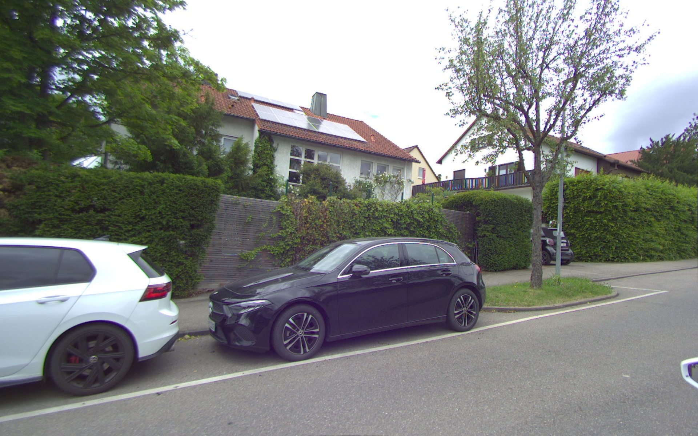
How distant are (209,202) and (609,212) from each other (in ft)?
60.6

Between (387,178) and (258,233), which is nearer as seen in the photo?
(258,233)

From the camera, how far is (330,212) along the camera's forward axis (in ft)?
32.8

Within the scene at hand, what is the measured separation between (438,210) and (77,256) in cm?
1036

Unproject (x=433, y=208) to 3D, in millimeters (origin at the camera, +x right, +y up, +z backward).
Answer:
(2678, 375, -11638)

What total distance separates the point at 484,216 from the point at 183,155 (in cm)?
1076

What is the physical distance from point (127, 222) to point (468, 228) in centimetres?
1043

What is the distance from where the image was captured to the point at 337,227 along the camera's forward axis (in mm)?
10132

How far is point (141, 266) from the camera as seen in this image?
156 inches

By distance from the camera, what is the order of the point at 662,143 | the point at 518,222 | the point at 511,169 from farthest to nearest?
1. the point at 662,143
2. the point at 511,169
3. the point at 518,222

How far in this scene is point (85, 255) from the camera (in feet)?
11.6

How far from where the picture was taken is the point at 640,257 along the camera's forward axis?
56.0 ft

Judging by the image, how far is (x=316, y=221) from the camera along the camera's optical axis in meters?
9.70

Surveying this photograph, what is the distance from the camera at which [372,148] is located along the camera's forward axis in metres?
19.0

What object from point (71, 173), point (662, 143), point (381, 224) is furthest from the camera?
point (662, 143)

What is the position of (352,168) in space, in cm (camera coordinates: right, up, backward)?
(1, 263, -1889)

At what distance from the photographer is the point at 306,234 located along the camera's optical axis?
9613mm

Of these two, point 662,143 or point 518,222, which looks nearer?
point 518,222

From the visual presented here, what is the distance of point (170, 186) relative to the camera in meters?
7.36

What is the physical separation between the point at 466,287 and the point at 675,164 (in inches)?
2072

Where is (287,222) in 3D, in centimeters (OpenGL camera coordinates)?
(-166, -5, -927)

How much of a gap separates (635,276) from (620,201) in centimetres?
773

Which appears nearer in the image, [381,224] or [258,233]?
[258,233]
